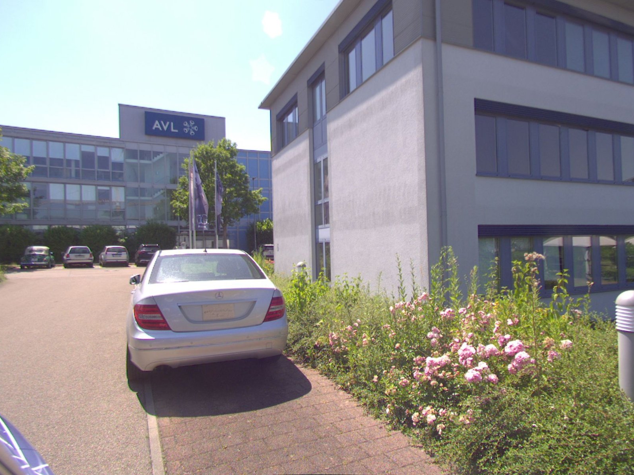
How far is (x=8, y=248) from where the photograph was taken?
2998 centimetres

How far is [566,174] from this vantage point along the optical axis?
37.8 feet

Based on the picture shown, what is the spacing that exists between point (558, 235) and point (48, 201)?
3848 cm

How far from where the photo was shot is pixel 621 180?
1252cm

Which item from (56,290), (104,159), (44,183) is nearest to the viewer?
(56,290)

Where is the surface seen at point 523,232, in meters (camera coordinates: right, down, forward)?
(5.55, -0.14, 10.56)

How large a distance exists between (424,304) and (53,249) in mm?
32490

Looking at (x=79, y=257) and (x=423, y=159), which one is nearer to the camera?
(x=423, y=159)

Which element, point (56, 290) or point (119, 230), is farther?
point (119, 230)

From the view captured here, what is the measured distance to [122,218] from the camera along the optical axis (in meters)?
37.8

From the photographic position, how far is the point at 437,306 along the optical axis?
30.8 ft

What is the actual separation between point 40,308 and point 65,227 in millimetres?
29425

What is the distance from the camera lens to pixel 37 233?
34.3 m

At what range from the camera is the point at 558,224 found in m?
11.1

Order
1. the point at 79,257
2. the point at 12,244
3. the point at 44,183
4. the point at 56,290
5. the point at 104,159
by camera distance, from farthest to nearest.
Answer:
the point at 104,159 → the point at 44,183 → the point at 12,244 → the point at 79,257 → the point at 56,290

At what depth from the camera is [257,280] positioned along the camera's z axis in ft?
14.9

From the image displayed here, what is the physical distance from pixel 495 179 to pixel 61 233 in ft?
111

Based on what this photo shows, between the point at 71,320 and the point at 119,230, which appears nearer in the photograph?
the point at 71,320

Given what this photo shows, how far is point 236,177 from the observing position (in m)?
34.7

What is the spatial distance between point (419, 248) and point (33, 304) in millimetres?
10723

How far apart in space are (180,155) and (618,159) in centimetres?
3697

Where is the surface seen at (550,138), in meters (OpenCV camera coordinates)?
(6.79, -2.79, 11.37)

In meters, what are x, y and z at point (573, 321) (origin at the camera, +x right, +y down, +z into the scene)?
(7.25, 2.31, 11.09)
